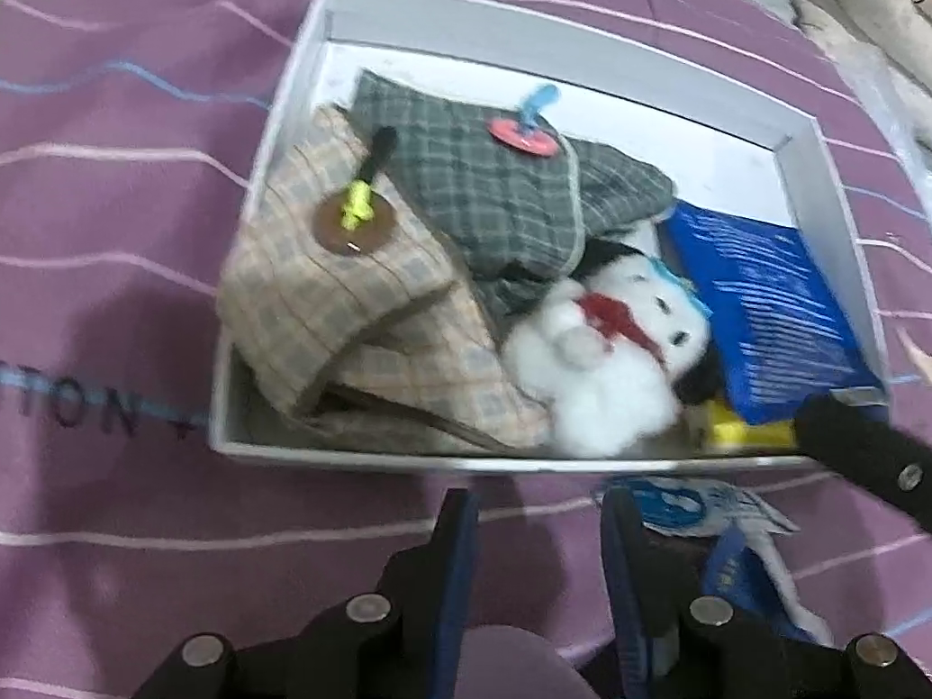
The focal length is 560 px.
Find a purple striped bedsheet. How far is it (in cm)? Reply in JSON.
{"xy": [88, 275], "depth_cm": 12.4}
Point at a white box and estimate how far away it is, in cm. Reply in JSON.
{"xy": [443, 43], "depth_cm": 21.9}
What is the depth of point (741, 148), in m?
0.283
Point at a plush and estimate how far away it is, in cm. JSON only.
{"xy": [603, 352], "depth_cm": 15.8}
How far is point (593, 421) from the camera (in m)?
0.161
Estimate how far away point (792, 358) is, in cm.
20.8
